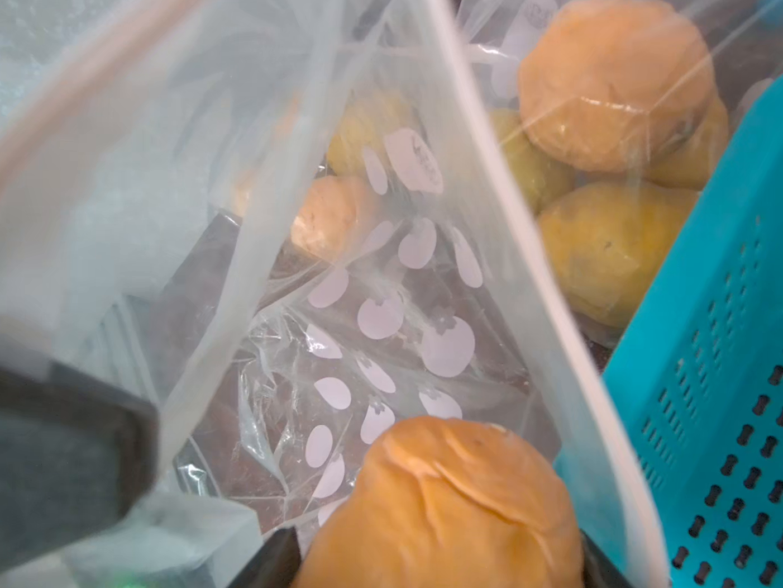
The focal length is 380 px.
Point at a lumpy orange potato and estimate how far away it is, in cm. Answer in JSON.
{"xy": [444, 531], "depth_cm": 7.0}
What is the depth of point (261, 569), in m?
0.078
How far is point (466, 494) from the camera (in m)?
0.074
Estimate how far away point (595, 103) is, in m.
0.145
